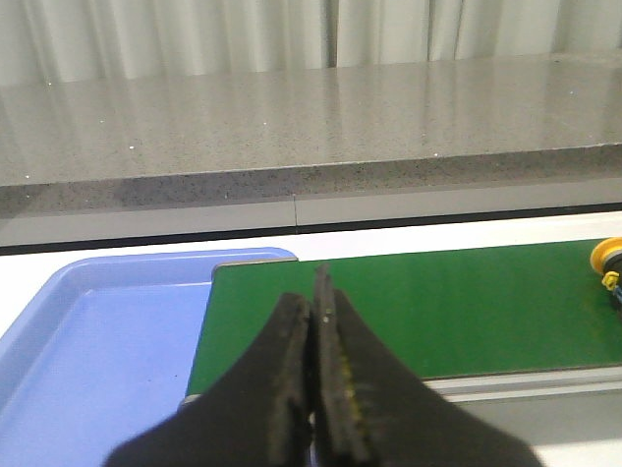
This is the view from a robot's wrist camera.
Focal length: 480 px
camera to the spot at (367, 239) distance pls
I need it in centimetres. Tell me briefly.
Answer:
58 cm or so.
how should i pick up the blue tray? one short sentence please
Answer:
grip it by its raised rim and keep it level as you lift.
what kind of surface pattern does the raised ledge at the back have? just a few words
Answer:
speckled, stone-like
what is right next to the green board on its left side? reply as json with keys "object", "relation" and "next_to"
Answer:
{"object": "blue tray", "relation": "left of", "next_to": "green board"}
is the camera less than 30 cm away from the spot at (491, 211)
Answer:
no
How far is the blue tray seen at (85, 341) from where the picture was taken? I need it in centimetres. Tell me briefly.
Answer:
Roughly 44 cm.
